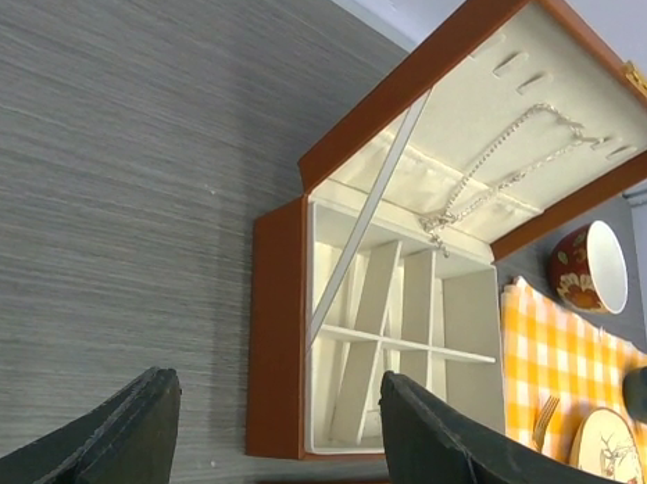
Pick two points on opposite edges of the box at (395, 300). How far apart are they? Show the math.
True span ~ 28.8 cm
Opposite edges: (288, 458), (585, 25)
Span in pixels = sqrt((585 - 288)**2 + (458 - 25)**2) = 525 px
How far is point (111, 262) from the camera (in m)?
0.331
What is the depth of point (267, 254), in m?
0.386
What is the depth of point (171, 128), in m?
0.373
